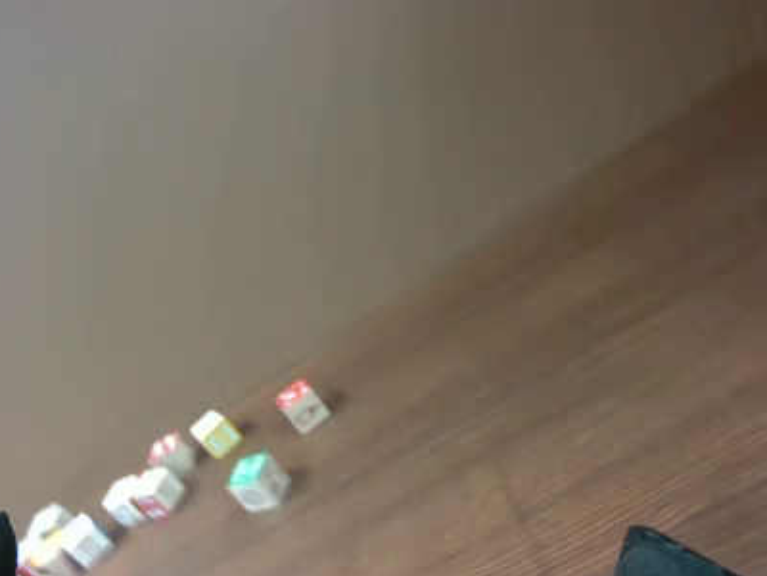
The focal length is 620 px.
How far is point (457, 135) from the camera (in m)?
0.58
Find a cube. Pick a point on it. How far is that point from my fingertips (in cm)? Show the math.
Where the fingertips would meet: at (315, 555), depth ≈ 9.5 cm
Cube: at (259, 480), depth ≈ 45.0 cm
Ahead = object depth - fingertip depth = 45.0 - 9.5 = 35.5 cm
Right of the fingertips ≈ -4.1 cm
Down from the fingertips ≈ 7.6 cm
Straight-line distance = √(ahead² + right² + down²) = √(35.5² + (-4.1)² + 7.6²) = 36.5 cm
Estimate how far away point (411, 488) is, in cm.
38.7
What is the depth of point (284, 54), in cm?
53.6
